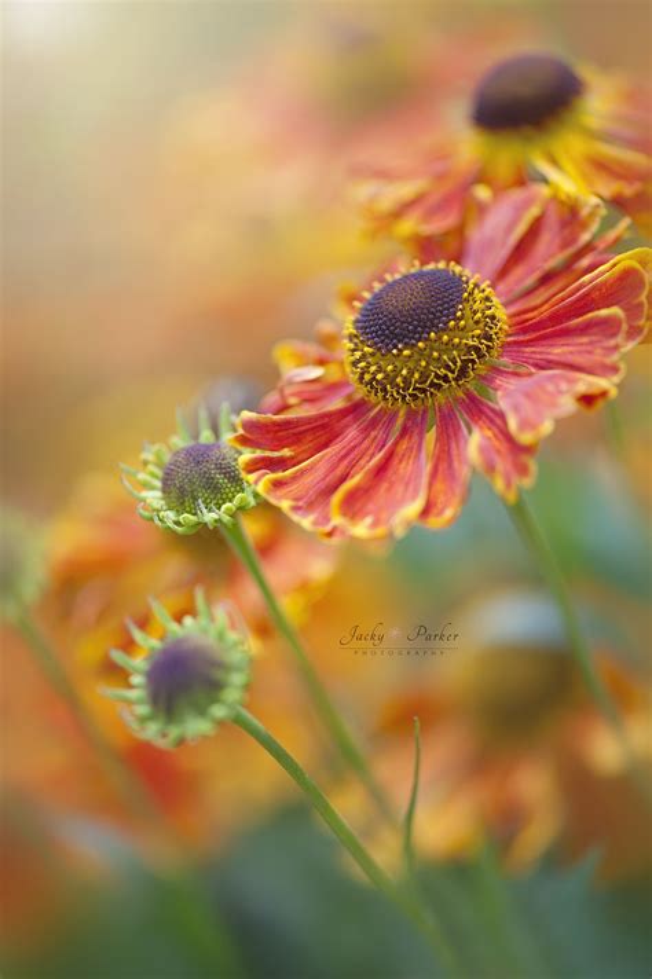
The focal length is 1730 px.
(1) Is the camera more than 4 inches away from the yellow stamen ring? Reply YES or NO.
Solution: YES
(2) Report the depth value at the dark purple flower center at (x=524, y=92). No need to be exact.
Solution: Depth: 10 inches.
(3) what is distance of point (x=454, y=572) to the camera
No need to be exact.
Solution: Somewhere near 12 inches.
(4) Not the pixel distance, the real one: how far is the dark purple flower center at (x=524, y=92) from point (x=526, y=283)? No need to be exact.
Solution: 2 inches or so.
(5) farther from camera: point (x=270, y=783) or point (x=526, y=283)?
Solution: Point (x=270, y=783) is farther.
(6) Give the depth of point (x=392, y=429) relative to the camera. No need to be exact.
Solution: It's roughly 8 inches from the lens.
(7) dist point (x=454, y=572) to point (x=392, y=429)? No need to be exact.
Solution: Roughly 4 inches in a straight line.
